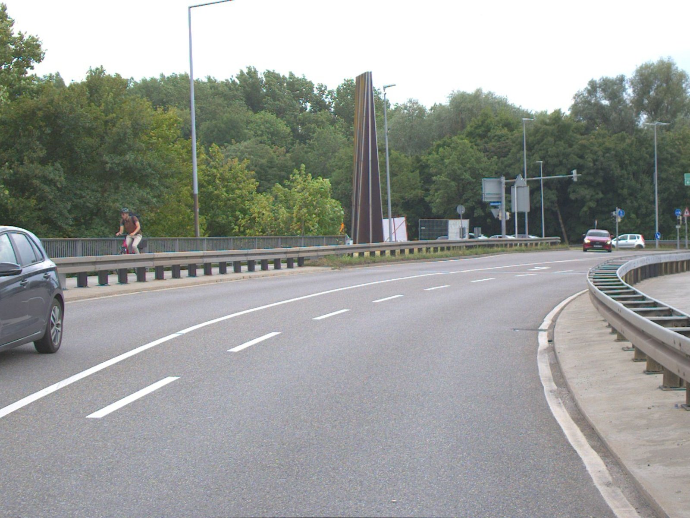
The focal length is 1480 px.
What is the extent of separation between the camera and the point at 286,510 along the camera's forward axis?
7819 millimetres

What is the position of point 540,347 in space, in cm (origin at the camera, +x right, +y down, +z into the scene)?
(241, 108, 1830)

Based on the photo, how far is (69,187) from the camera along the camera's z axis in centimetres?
4599

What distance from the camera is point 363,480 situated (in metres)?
8.86

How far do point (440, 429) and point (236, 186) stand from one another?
1991 inches

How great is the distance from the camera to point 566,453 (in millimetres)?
9837

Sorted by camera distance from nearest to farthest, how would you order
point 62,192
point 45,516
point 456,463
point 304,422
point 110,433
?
point 45,516 → point 456,463 → point 110,433 → point 304,422 → point 62,192

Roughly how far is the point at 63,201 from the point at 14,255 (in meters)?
31.3

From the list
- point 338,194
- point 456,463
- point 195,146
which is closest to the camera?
point 456,463

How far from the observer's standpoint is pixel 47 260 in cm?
1606

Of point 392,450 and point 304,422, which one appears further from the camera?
point 304,422

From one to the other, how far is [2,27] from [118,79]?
4.95 metres

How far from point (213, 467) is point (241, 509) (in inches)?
54.2

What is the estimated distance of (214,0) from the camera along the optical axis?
4747cm

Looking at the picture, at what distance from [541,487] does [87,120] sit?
38896 millimetres

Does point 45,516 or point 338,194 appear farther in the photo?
point 338,194

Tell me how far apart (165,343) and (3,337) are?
3.61 meters

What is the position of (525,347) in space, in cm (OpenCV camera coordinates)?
(223, 109, 1835)

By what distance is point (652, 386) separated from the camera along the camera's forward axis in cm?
1303

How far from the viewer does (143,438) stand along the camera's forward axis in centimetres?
1016

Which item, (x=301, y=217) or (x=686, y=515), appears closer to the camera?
(x=686, y=515)

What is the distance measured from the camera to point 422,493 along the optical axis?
8.44 m

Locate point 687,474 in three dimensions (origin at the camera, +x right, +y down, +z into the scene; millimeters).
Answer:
(2019, 1259, 8742)
